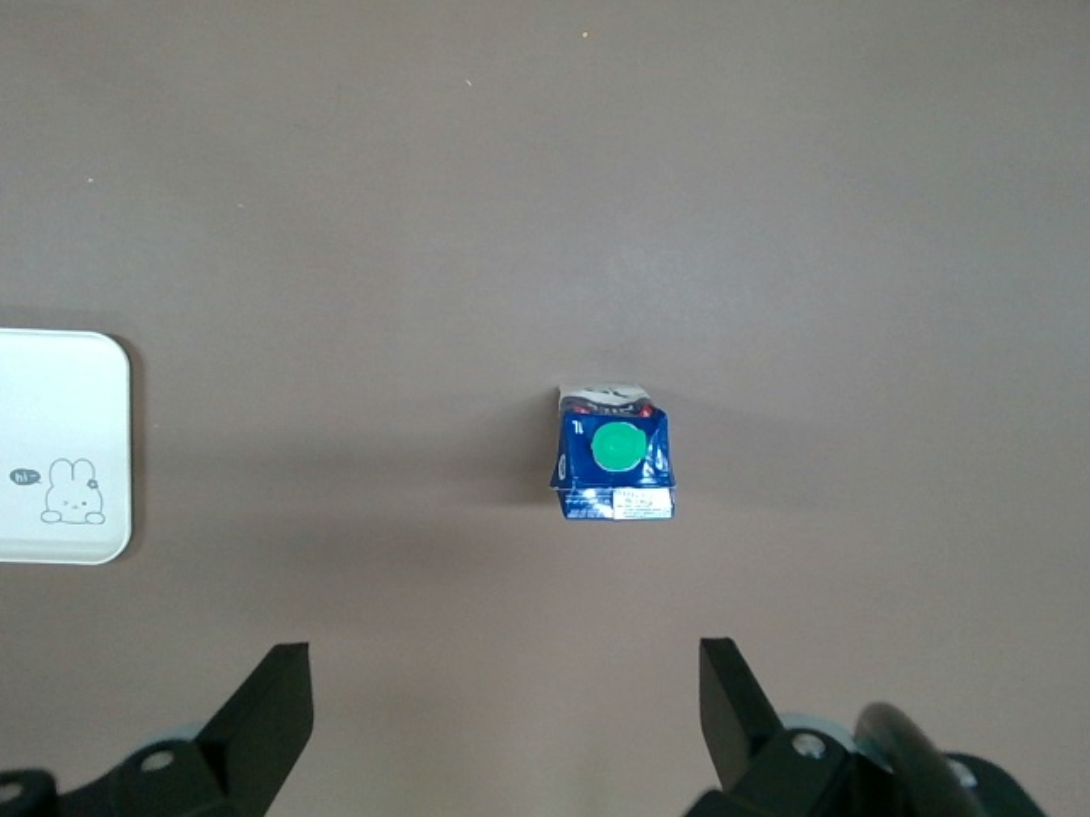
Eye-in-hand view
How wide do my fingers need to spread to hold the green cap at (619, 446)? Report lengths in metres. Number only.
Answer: 0.035
